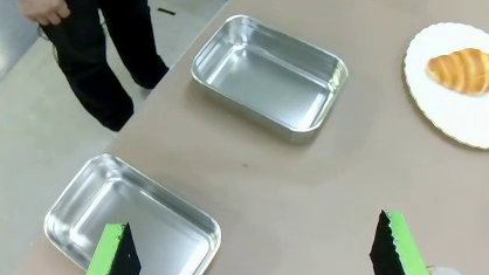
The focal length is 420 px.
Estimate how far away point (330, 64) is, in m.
0.554
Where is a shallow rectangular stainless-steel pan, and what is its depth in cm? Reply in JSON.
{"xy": [276, 78], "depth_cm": 59.1}
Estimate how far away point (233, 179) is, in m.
0.526
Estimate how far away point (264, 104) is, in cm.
57.3
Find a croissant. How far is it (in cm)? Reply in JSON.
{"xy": [469, 70], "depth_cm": 54.4}
